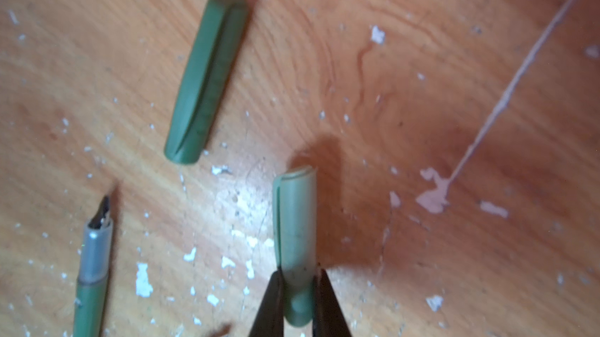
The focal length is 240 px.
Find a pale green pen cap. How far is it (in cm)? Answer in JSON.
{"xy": [298, 310], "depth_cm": 8.6}
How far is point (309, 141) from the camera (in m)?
0.090
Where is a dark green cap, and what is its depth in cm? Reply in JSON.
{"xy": [211, 66], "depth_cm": 7.5}
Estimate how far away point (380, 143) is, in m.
0.087
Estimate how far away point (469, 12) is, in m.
0.073
